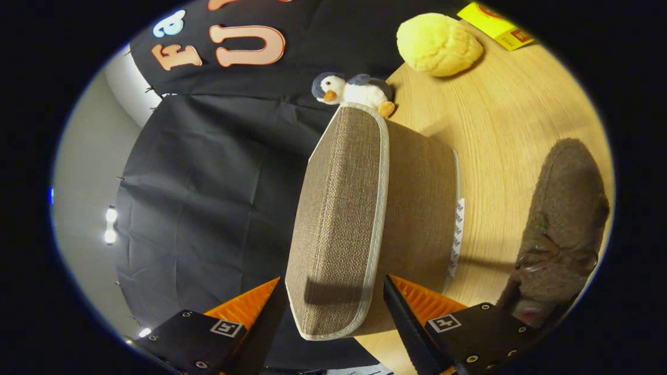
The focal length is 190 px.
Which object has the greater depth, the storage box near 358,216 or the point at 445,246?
the point at 445,246
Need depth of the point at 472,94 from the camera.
22.1 centimetres
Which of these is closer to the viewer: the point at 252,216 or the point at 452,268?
the point at 452,268
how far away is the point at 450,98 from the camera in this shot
27.3 centimetres
